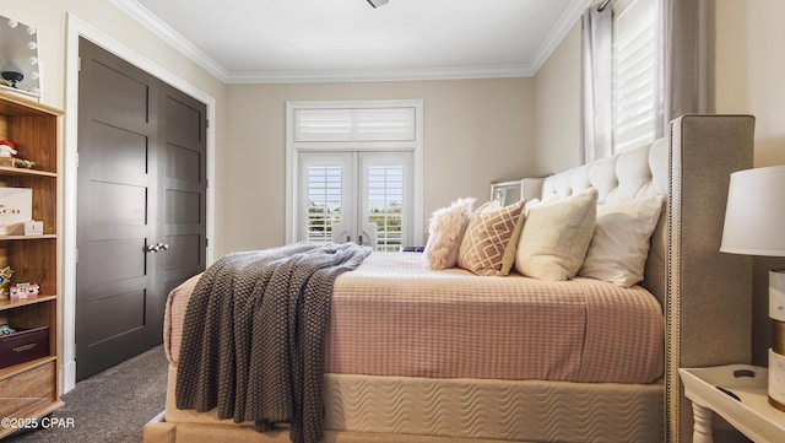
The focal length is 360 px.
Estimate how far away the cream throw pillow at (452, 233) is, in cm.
195.4
